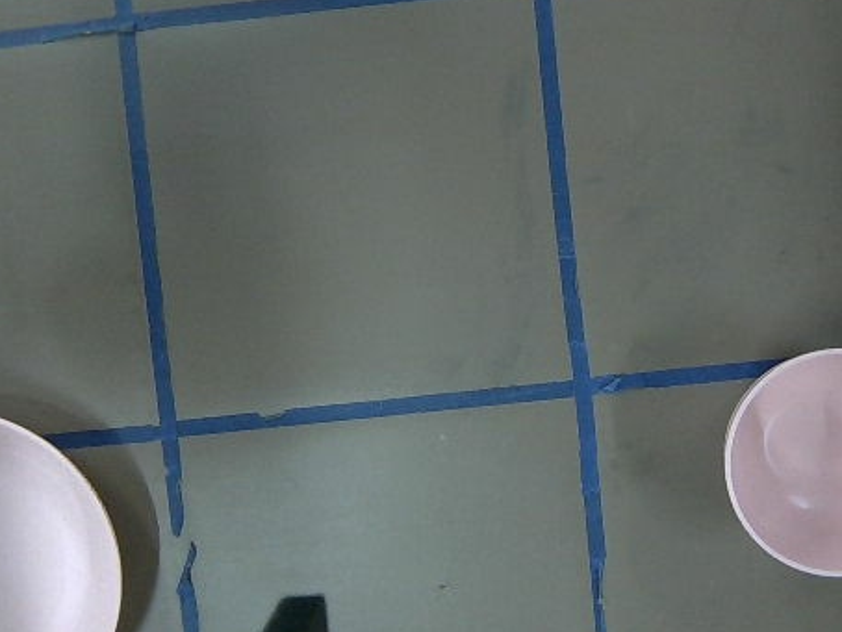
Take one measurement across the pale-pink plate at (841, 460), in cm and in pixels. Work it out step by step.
Physical size: about 12.2 cm
Edges: (841, 349), (841, 575)
Size in pixels = 575 - 349 = 226 px
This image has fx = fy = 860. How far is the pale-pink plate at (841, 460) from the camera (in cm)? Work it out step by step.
Distance from the camera = focal length * physical size / size in pixels = 860 * 12.2 / 226 = 46.4 cm
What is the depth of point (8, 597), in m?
0.50
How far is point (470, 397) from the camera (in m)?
0.50
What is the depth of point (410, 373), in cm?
49.8
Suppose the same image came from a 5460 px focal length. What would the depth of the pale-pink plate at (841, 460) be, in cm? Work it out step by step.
Distance from the camera = focal length * physical size / size in pixels = 5460 * 12.2 / 226 = 294.7 cm
